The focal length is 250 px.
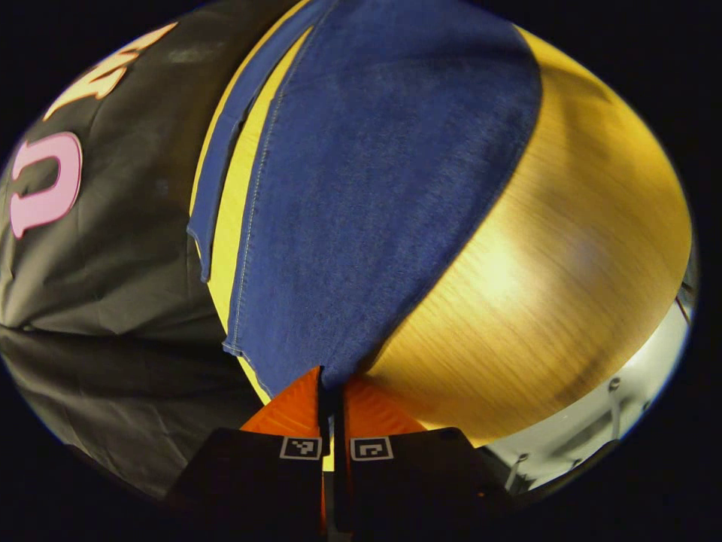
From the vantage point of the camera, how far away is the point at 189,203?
452 millimetres

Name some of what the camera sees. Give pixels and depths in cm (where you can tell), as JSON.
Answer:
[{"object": "jeans", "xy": [225, 150], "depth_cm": 25.4}, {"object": "wooden table", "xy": [556, 301]}]

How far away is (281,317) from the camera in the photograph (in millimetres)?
161

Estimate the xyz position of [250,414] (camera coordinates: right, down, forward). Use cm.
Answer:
(-24.7, 37.9, 42.0)

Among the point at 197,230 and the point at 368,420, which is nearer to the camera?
the point at 368,420

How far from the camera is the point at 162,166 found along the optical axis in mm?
334

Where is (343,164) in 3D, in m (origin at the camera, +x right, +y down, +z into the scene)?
(-0.008, -0.060, 0.109)

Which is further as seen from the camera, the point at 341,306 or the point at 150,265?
the point at 150,265

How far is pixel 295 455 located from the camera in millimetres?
49

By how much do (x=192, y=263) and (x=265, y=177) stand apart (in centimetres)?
56.2

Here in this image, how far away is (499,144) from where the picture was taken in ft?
0.195

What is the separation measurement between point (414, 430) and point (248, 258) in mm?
186

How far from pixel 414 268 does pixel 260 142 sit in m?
0.179

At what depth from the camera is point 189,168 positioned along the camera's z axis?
39.7cm

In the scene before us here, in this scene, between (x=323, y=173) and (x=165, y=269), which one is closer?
(x=323, y=173)

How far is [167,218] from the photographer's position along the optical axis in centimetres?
42.3

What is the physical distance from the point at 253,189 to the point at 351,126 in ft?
0.368

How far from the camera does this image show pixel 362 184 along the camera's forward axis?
0.102 m
